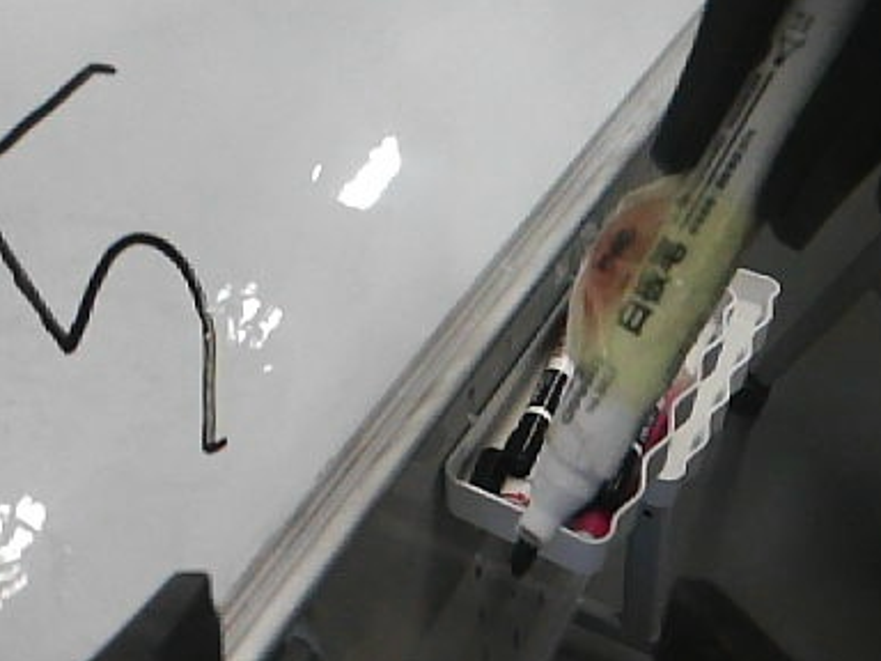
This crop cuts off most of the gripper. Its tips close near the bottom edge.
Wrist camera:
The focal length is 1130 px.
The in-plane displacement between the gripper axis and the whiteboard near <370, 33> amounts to 2 centimeters to the left and 3 centimeters up.
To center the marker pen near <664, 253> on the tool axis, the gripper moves 4 centimeters to the right and 1 centimeter up.
